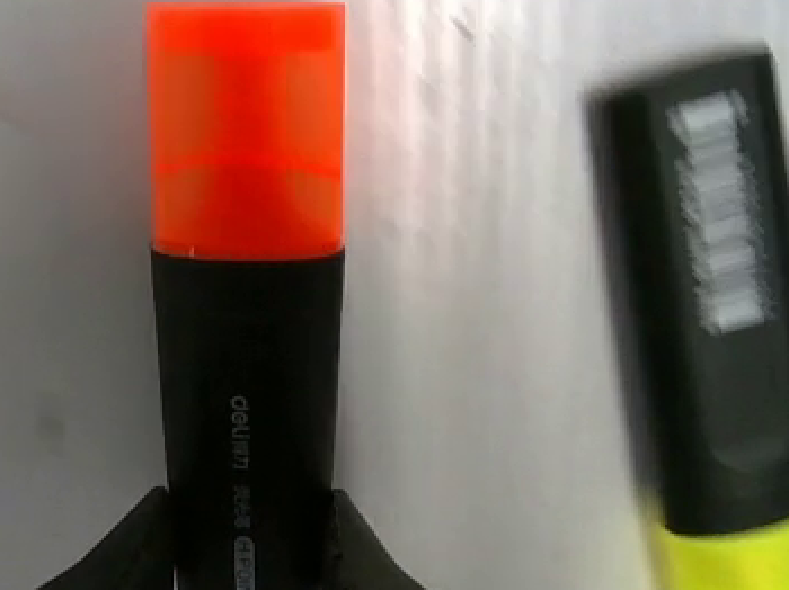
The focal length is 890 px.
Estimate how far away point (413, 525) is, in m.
0.16
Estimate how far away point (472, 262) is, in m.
0.14
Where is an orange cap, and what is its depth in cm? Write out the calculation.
Pixel: (244, 77)
Edge pixels: (245, 5), (245, 260)
Size in pixels = 260 − 5 = 255 px
Physical size ≈ 3.0 cm
Distance = focal length × physical size ÷ size in pixels = 890 × 3.0 ÷ 255 = 10.5 cm
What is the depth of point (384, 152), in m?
0.14
